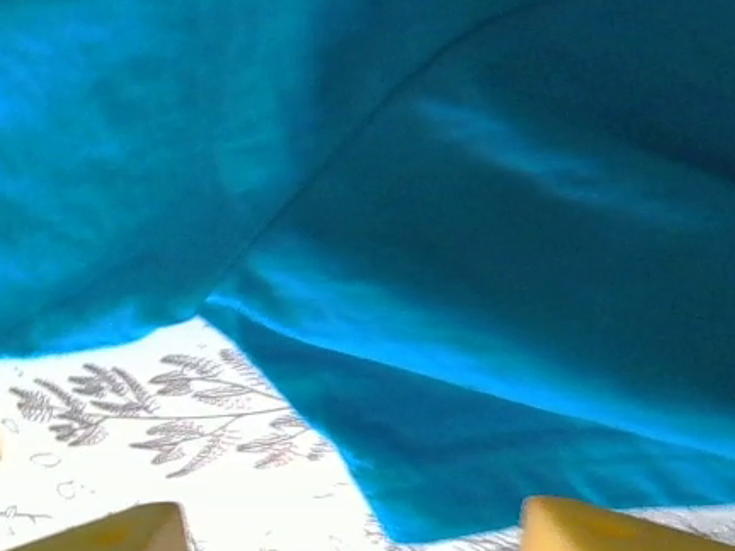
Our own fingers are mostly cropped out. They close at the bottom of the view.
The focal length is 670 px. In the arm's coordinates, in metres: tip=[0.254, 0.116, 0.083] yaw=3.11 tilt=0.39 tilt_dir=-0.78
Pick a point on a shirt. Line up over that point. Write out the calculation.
Shirt: at (565, 432)
Going straight down, the gripper lands at: (435, 382)
Offset right in the picture ≈ 0.029 m
Offset up in the picture ≈ -0.010 m
Picture right, in the arm's axes = (cos(yaw), sin(yaw)) = (cos(3.11), sin(3.11)) = (-1.000, 0.032)
Picture up, in the arm's axes = (-sin(yaw), cos(yaw)) = (-0.032, -1.000)
Move = offset right * picture right + offset up * picture up = 0.029 * (-1.000, 0.032) + (-0.010) * (-0.032, -1.000) = (-0.029, 0.011) m
Target = tip + move = (0.254, 0.116) + (-0.029, 0.011) = (0.225, 0.127) m
Distance to move = sqrt((-0.029)^2 + 0.011^2) = 0.031 m
Lined up to begin with (within 0.02 m)? 0.031 >= 0.02, so no
